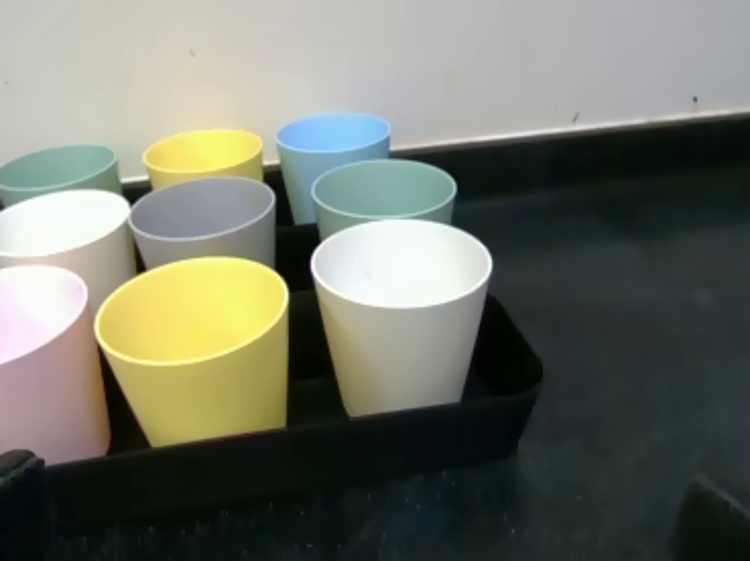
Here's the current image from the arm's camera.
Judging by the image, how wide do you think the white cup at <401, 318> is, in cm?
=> It's about 6.4 cm across.
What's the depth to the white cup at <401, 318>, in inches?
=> The white cup at <401, 318> sits about 9.8 in away.
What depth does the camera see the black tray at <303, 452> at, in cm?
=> Close to 26.6 cm.
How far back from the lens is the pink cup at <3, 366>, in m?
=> It's roughly 0.232 m from the lens.
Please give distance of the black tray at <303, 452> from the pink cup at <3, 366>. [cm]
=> ~11.7 cm
